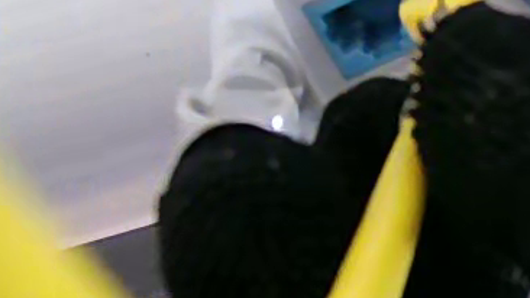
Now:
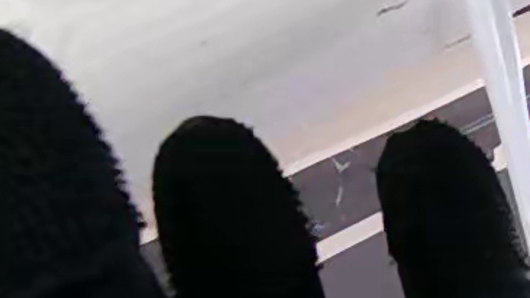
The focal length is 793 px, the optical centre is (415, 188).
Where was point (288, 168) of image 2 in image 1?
hidden
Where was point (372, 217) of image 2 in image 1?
hidden
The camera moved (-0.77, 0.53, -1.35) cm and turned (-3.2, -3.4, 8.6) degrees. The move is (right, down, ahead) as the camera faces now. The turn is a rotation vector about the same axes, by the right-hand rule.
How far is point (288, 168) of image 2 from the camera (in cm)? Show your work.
Match in image 1: hidden, so can't triangulate
Depth by eye: about 52.3 cm
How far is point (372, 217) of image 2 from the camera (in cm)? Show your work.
Match in image 1: hidden, so can't triangulate
Depth by eye: about 53.5 cm
